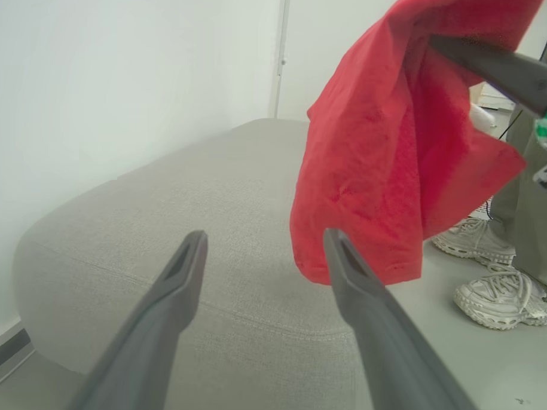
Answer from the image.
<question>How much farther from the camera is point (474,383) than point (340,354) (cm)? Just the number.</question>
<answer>29.7</answer>
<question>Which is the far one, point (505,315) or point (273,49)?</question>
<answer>point (273,49)</answer>
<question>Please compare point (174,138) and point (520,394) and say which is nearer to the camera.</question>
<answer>point (520,394)</answer>
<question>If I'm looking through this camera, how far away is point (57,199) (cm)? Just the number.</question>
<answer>62.4</answer>
